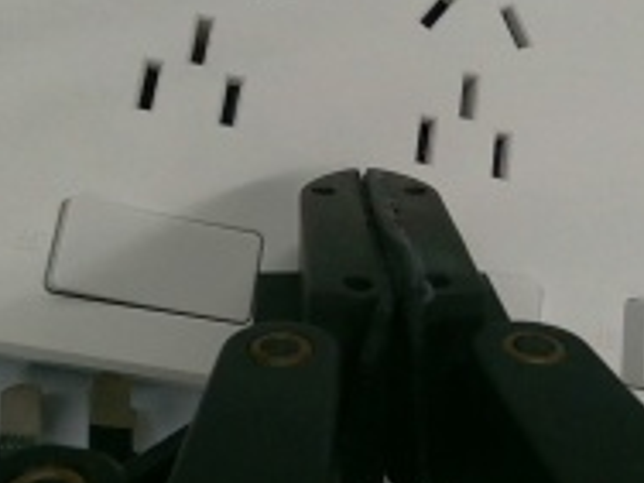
At which pixel can you see the strip, and how far away, in meters?
=> (542, 39), 0.13 m
Could you tell me how far apart point (364, 49) and point (505, 405) really are? I need it in meters. A rough figure will do.
=> 0.07
